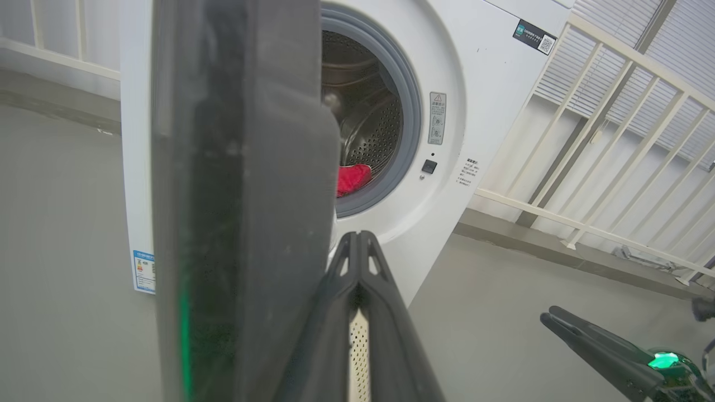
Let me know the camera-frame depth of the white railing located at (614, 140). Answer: 1.4 m
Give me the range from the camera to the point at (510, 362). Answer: 0.8 m
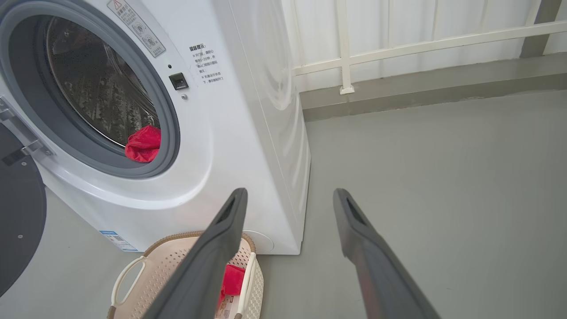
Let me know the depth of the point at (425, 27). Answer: 1.0 m
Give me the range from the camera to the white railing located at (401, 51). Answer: 1.1 m
